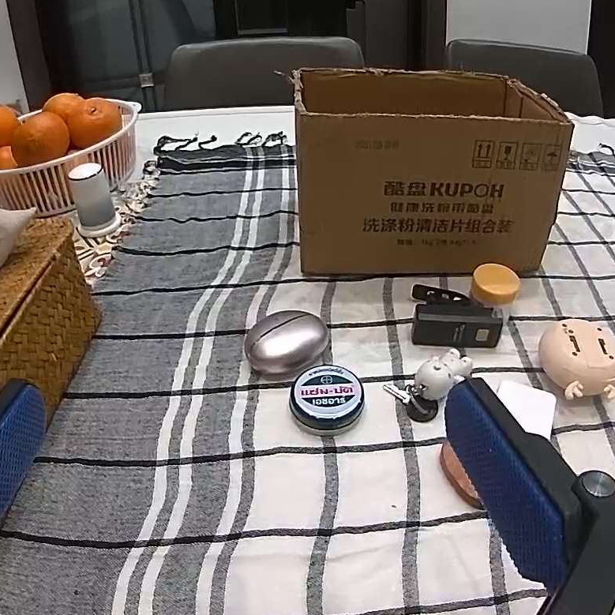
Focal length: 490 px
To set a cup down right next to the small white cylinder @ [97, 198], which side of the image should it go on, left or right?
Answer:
left
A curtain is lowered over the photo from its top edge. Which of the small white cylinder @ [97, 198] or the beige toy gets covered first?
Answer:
the small white cylinder
